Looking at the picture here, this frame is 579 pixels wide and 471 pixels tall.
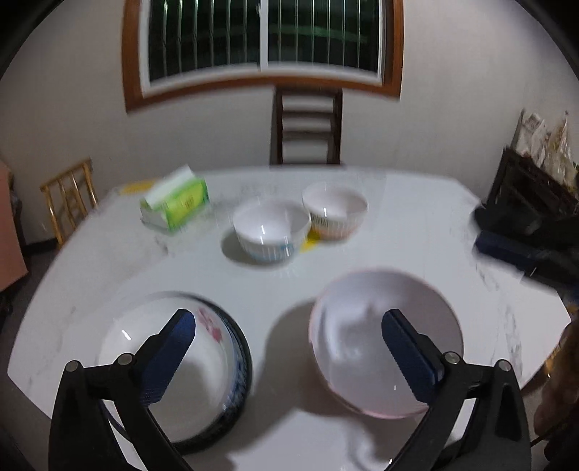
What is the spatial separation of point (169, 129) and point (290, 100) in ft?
2.124

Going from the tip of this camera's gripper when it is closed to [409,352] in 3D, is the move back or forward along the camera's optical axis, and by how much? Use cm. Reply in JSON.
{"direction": "back", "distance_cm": 5.5}

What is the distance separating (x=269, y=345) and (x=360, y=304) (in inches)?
4.45

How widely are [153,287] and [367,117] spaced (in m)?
1.266

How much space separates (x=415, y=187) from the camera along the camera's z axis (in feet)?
1.911

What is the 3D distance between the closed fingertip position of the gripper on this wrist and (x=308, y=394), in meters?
0.136

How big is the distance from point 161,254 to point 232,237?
0.137 meters

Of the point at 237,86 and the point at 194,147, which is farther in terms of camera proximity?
the point at 194,147

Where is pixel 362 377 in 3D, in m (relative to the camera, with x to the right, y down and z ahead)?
(0.077, 0.136, 0.194)

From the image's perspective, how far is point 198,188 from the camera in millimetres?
438

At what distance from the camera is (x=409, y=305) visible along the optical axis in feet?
0.689

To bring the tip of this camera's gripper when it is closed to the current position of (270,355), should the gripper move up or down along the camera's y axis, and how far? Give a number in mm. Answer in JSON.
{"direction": "down", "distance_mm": 87}

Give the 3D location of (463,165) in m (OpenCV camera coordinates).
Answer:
(1.402, -0.651, 1.288)

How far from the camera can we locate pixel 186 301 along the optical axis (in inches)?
9.18

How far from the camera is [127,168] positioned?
3.276 ft

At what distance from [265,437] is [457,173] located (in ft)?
6.440

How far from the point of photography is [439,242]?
0.384 m

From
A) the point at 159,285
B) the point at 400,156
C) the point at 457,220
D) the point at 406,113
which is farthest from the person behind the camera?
the point at 400,156

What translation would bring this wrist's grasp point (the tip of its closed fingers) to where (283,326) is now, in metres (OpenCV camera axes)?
(-0.006, 0.063, 0.127)

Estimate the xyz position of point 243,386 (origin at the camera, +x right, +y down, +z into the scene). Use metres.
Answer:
(-0.041, 0.126, 0.170)

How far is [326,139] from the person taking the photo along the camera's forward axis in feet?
3.633

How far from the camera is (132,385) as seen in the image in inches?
2.02

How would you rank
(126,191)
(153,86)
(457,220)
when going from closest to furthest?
(457,220) → (126,191) → (153,86)

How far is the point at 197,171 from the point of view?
3.662 ft

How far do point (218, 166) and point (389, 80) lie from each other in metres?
1.106

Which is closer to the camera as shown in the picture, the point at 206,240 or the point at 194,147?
the point at 206,240

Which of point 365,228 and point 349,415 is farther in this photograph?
point 365,228
